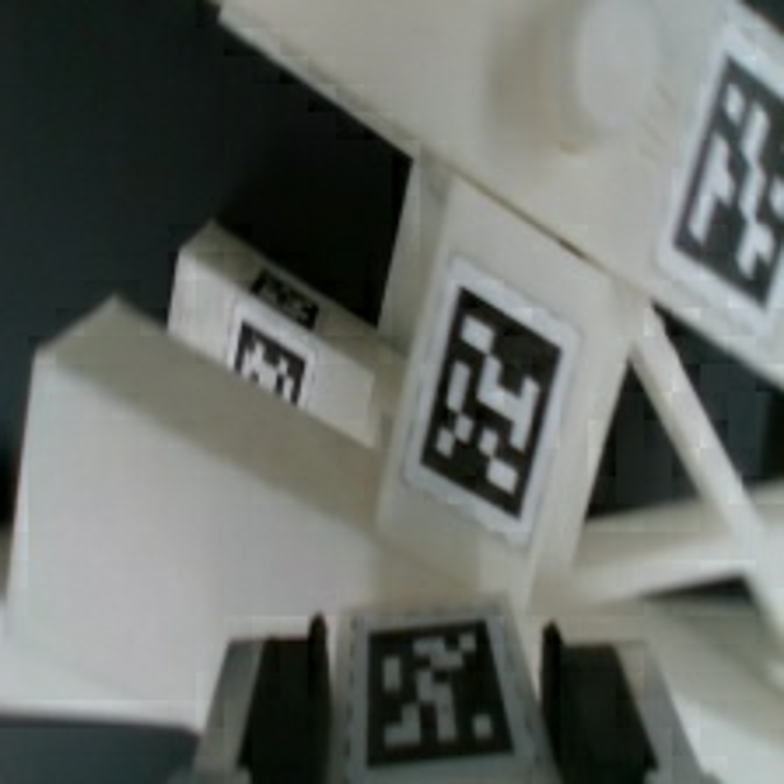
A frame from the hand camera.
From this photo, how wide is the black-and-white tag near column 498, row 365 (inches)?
1.0 in
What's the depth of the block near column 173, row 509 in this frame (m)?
0.099 m
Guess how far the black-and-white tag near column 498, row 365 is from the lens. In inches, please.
3.8 in
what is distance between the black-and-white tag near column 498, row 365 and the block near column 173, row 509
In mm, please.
60 mm
